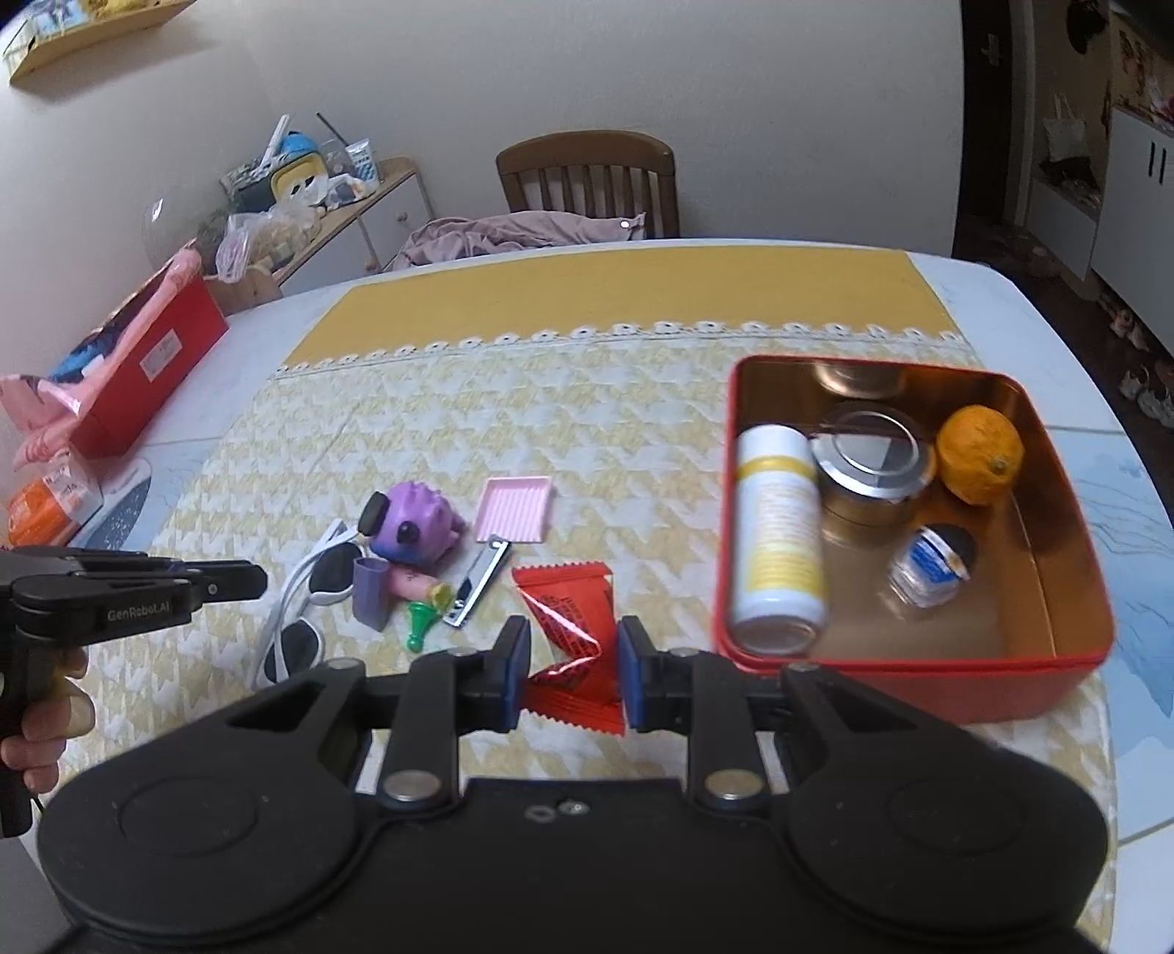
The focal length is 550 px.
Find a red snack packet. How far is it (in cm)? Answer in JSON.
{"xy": [569, 601], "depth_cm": 13.9}
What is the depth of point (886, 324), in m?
0.386
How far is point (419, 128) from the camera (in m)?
1.023
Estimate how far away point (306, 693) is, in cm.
7.9
